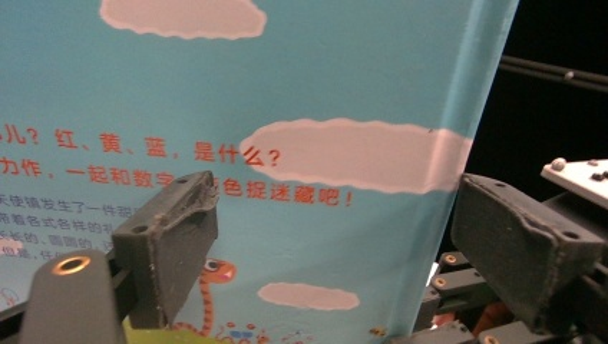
How far is the blue back cover at (323, 86) from where the picture was taken, in mm? A rough figure will do.
Answer:
Somewhere near 87 mm.
What's the camera's distance to the spot at (532, 313), in mm? A rough figure will do.
Answer:
69 mm or so.
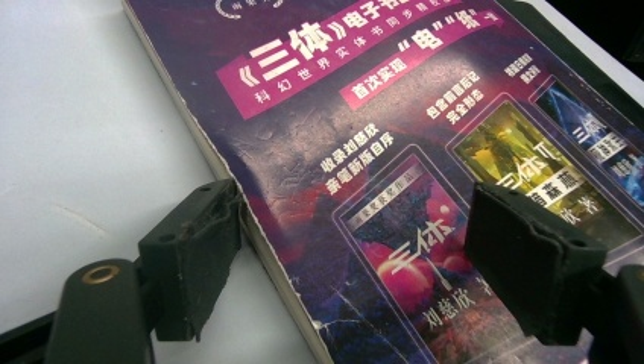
How far is the spot at (479, 296) from where the picture was taken, in mm? A rough figure will do.
Answer:
Somewhere near 95 mm.
What's the camera's distance to the purple magazine at (395, 152), in mm? A rough figure will do.
Answer:
113 mm or so.
